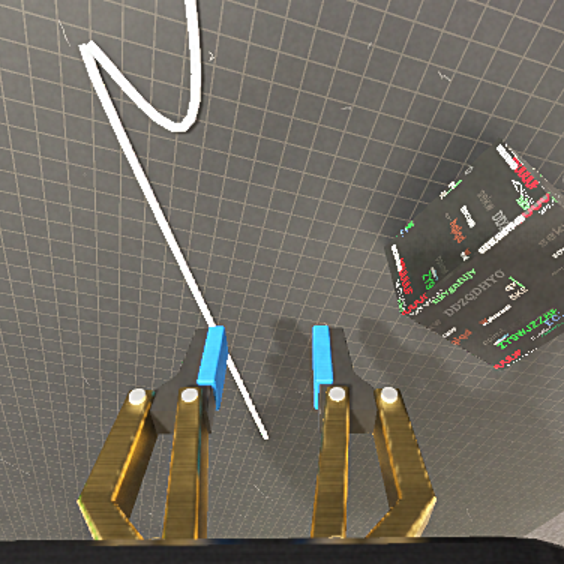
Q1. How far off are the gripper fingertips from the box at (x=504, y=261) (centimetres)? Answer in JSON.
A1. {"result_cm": 8.5}

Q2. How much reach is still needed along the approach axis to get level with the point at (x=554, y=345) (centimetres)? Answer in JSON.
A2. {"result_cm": 6.1}

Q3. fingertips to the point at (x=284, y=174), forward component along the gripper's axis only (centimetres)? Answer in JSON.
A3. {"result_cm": 5.3}

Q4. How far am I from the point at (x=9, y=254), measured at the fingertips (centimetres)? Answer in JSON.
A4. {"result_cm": 13.2}

